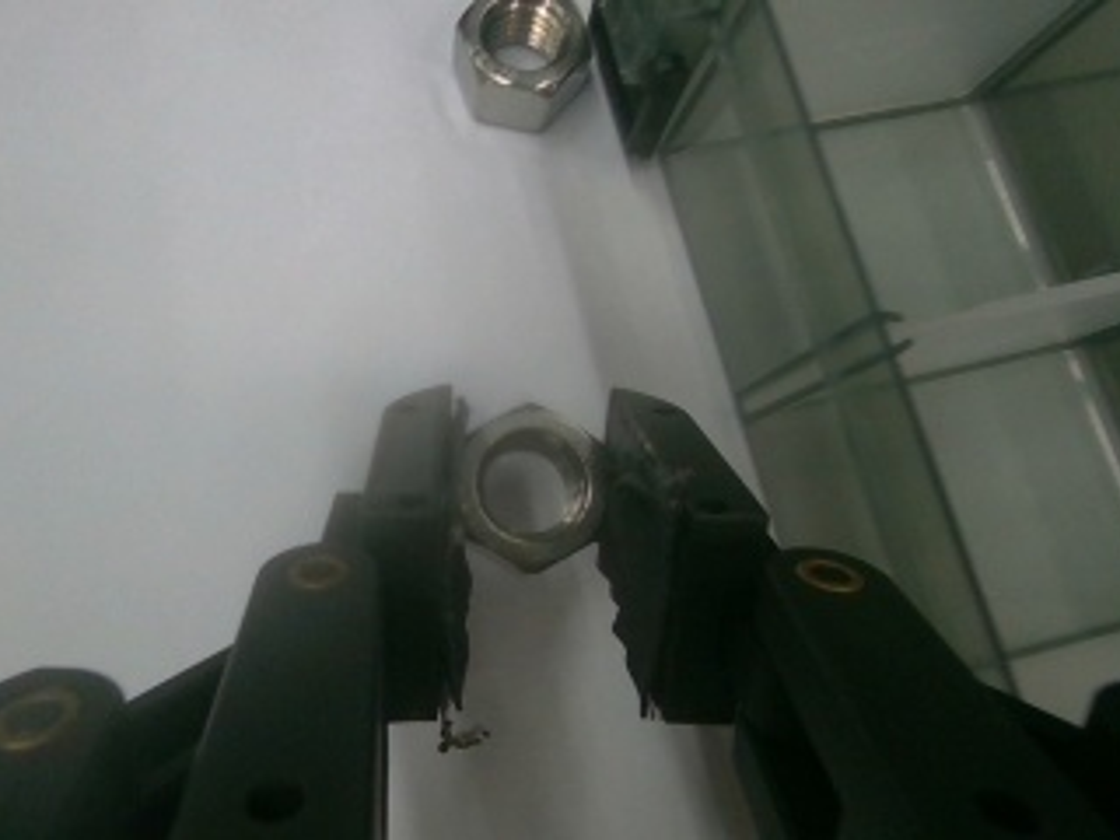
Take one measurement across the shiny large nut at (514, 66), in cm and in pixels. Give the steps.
True span: about 2.2 cm
Edges: (456, 66), (586, 66)
Apparent span = 586 - 456 = 130 px
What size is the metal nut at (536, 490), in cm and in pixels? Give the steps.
True span: about 1.8 cm
Edges: (467, 449), (596, 526)
Apparent span = sqrt((596 - 467)^2 + (526 - 449)^2) = 150 px
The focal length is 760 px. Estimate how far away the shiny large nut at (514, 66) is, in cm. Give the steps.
Depth = focal length * true span / apparent span = 760 * 2.2 / 130 = 12.9 cm
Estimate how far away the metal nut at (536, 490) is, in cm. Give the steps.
Depth = focal length * true span / apparent span = 760 * 1.8 / 150 = 9.1 cm
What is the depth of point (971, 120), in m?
0.138
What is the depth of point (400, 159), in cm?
13.3
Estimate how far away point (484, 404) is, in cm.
12.5
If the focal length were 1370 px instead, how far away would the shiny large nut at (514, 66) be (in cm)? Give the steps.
Depth = focal length * true span / apparent span = 1370 * 2.2 / 130 = 23.2 cm
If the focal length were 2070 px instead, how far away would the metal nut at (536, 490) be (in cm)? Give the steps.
Depth = focal length * true span / apparent span = 2070 * 1.8 / 150 = 24.8 cm
